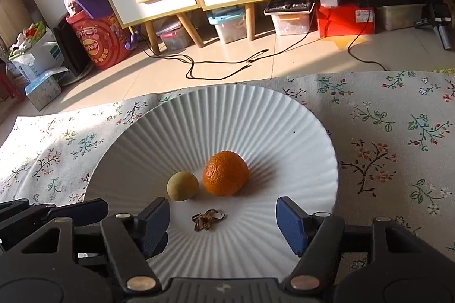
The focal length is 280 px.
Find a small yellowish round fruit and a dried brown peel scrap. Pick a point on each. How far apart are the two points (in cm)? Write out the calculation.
Small yellowish round fruit: pixel (183, 185), depth ≈ 22.3 cm
Dried brown peel scrap: pixel (207, 219), depth ≈ 21.6 cm
Difference across the image ≈ 3.3 cm
Depth difference = 22.3 − 21.6 = 0.7 cm
Straight-line distance = √(difference across the image² + depth difference²) = √(3.3² + 0.7²) = 3.4 cm
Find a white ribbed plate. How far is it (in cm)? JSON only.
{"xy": [262, 123], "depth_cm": 24.2}
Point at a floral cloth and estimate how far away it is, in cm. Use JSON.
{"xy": [411, 138], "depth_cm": 20.9}
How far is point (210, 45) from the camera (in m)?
1.155
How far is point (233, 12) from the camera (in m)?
1.030
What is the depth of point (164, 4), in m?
1.002
